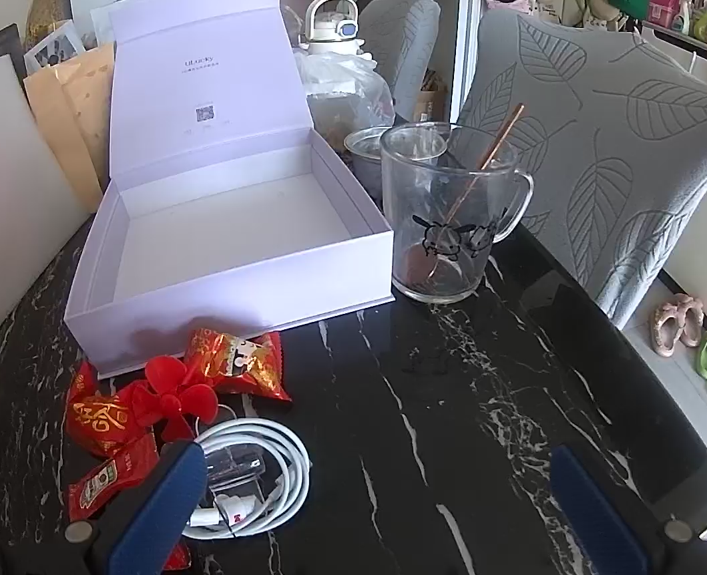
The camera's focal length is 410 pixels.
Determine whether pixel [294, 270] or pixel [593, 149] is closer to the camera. Pixel [294, 270]
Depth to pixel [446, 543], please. Roughly 16.9 cm
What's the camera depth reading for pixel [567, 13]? Roughly 172.8 cm
